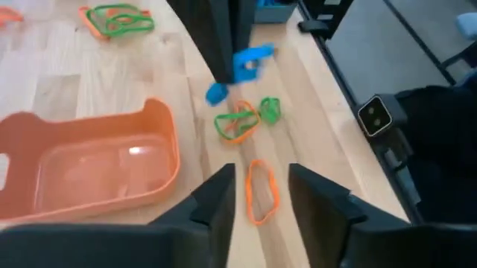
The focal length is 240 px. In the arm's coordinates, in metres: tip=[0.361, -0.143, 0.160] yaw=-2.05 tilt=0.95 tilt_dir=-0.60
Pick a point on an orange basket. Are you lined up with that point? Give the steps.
Orange basket: pixel (93, 166)
Where the gripper would land, going straight down: (224, 243)
Error right in the image ≈ -0.146 m
Error up in the image ≈ 0.072 m
Image right, in the arm's axes = (cos(yaw), sin(yaw)) = (cos(-2.05), sin(-2.05)) = (-0.461, -0.887)
Image up, in the arm's axes = (-sin(yaw), cos(yaw)) = (0.887, -0.461)
Move = error right × image right + error up × image up = -0.146 × (-0.461, -0.887) + 0.072 × (0.887, -0.461) = (0.131, 0.096) m
Target = tip + move = (0.361, -0.143) + (0.131, 0.096) = (0.492, -0.047) m
Length of the move = √(0.131² + 0.096²) = 0.162 m
Lined up (within 0.02 m)? 0.162 ≥ 0.02, so no
